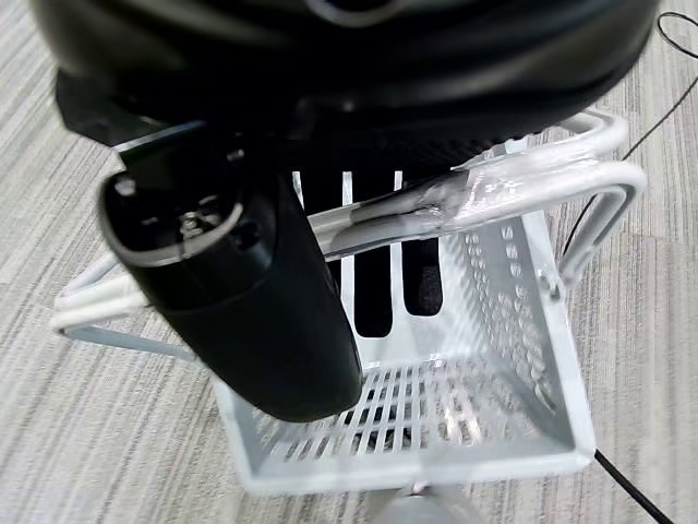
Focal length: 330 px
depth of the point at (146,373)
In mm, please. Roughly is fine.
636
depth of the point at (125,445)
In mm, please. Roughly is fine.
591
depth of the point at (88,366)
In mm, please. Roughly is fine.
651
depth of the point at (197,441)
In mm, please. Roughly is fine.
584
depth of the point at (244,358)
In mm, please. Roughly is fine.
70
